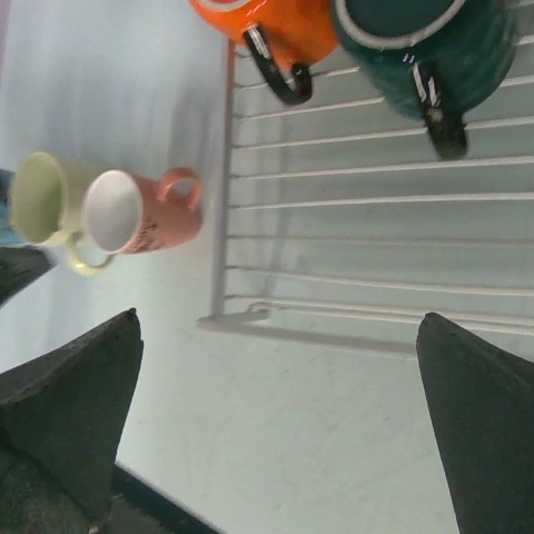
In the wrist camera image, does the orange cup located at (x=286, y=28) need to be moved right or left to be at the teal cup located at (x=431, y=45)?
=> right
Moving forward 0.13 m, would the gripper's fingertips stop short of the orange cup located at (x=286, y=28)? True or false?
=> true
